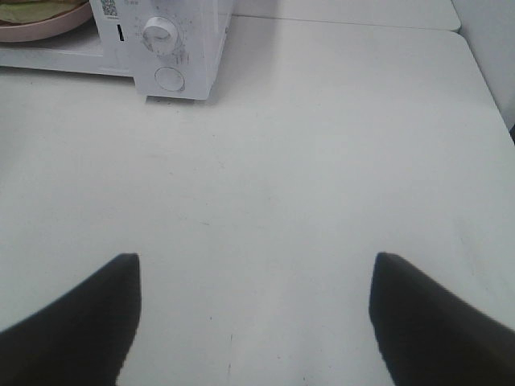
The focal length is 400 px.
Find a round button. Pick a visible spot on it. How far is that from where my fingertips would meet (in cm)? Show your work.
Where the fingertips would meet: pixel (258, 281), depth ≈ 12.0 cm
Round button: pixel (169, 78), depth ≈ 49.7 cm
Ahead = object depth − fingertip depth = 49.7 − 12.0 = 37.7 cm
Right of the fingertips ≈ -10.9 cm
Down from the fingertips ≈ -15.4 cm
Total distance = √(ahead² + right² + down²) = √(37.7² + (-10.9)² + (-15.4)²) = 42.2 cm
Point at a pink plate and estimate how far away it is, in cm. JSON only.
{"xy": [63, 23], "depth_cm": 52.2}
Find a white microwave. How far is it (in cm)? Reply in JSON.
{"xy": [165, 43], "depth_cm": 44.1}
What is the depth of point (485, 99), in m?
0.567
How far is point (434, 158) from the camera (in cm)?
49.0
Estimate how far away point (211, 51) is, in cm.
49.9
